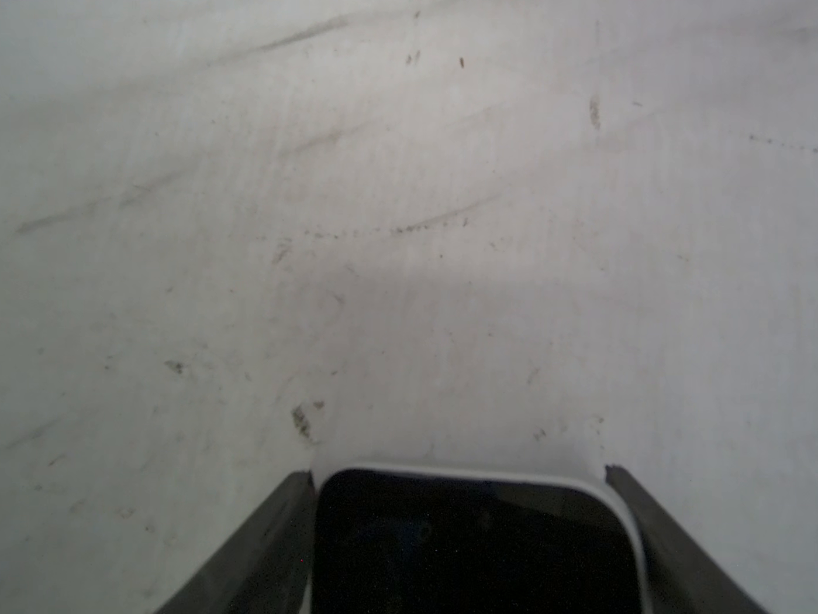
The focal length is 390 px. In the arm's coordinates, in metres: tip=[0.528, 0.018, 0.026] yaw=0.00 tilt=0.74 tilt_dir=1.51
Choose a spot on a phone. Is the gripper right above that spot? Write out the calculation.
Phone: pixel (476, 552)
Spot straight below the gripper: (455, 493)
Error right in the image ≈ 0.004 m
Error up in the image ≈ -0.010 m
Image right, in the arm's axes = (cos(yaw), sin(yaw)) = (cos(0.00), sin(0.00)) = (1.000, 0.000)
Image up, in the arm's axes = (-sin(yaw), cos(yaw)) = (0.000, 1.000)
Move = error right × image right + error up × image up = 0.004 × (1.000, 0.000) + (-0.010) × (0.000, 1.000) = (0.004, -0.010) m
New position = tip + move = (0.528, 0.018) + (0.004, -0.010) = (0.532, 0.008) m
Distance to move = √(0.004² + (-0.010)²) = 0.011 m
Lined up (within 0.02 m)? 0.011 < 0.02, so yes
